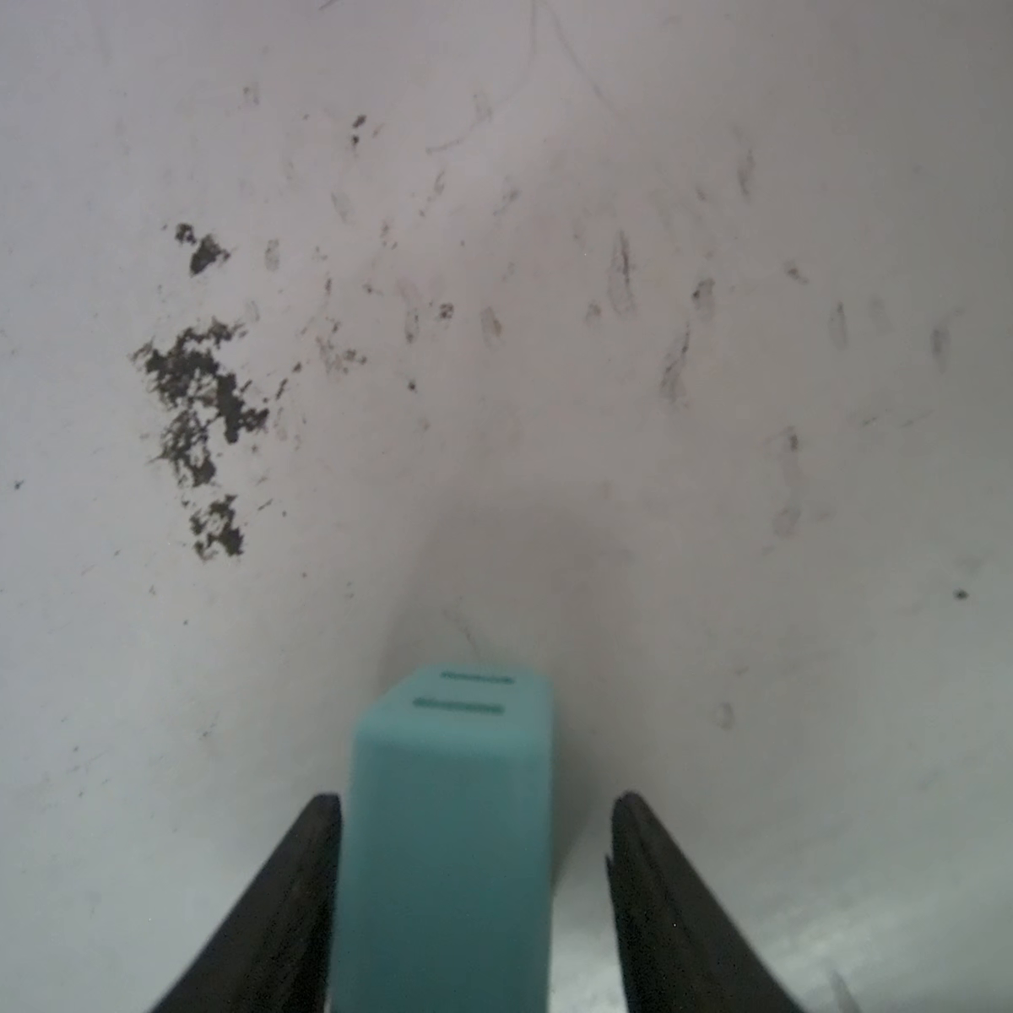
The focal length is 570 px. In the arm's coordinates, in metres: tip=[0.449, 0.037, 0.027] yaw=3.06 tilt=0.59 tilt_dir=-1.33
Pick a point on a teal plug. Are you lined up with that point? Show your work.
Teal plug: at (476, 955)
Spot straight below the gripper: (470, 822)
Offset right in the image ≈ 0.007 m
Offset up in the image ≈ 0.000 m
Image right, in the arm's axes = (cos(yaw), sin(yaw)) = (cos(3.06), sin(3.06)) = (-0.997, 0.082)
Image up, in the arm's axes = (-sin(yaw), cos(yaw)) = (-0.082, -0.997)
Move = offset right × image right + offset up × image up = 0.007 × (-0.997, 0.082) + 0.000 × (-0.082, -0.997) = (-0.007, 0.001) m
New position = tip + move = (0.449, 0.037) + (-0.007, 0.001) = (0.442, 0.038) m
Length of the move = √((-0.007)² + 0.001²) = 0.007 m
Lined up (within 0.02 m)? 0.007 < 0.02, so yes
